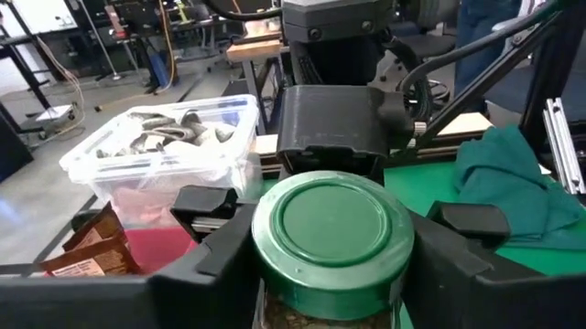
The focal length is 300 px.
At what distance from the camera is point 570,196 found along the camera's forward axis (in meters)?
0.438

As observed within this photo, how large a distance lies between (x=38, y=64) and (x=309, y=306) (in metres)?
6.292

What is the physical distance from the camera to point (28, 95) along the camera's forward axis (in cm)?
466.8

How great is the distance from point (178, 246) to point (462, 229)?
1.290 ft

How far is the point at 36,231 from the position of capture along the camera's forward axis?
2.263 metres

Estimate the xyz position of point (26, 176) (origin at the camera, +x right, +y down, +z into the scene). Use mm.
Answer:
(-2888, 101, 3150)

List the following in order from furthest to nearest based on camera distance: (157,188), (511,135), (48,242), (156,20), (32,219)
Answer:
(156,20), (32,219), (48,242), (511,135), (157,188)

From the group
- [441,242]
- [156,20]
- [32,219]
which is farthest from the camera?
[156,20]

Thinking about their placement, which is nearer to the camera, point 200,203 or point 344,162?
point 344,162

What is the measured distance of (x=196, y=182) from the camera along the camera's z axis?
17.99 inches

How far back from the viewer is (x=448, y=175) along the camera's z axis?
22.05 inches

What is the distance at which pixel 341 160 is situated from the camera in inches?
5.03

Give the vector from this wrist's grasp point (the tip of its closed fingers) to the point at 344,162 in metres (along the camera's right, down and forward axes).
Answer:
(0.011, -0.021, 0.019)

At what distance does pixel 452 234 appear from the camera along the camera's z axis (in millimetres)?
78

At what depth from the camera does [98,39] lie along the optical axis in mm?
4646

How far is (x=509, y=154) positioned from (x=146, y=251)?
59.7 centimetres

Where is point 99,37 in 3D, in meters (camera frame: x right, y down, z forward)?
(-3.095, -2.045, 4.635)

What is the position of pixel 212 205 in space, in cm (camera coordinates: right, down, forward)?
(-4.5, 2.1, 16.3)

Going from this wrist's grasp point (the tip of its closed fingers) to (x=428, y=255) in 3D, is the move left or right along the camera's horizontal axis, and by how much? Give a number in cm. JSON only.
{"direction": "right", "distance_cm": 2.3}

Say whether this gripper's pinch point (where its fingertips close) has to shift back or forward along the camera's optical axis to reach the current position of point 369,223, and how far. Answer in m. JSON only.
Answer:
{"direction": "back", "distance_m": 0.029}

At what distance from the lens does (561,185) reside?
0.456m

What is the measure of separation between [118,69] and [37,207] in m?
3.317

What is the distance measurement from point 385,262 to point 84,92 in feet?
20.680

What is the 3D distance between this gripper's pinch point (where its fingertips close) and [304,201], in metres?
0.025

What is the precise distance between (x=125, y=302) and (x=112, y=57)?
19.817 ft

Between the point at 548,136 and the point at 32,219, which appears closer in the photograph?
the point at 548,136

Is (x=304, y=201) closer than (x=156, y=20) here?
Yes
